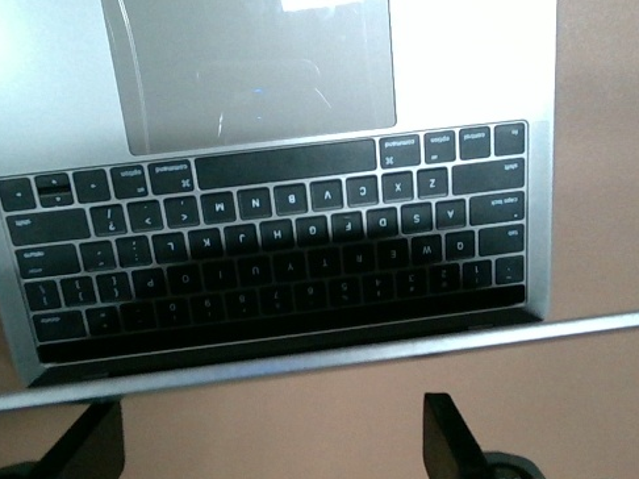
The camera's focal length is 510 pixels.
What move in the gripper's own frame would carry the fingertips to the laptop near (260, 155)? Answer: 1.4 cm left, then 8.3 cm up, then 10.3 cm forward
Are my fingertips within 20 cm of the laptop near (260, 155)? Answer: Yes
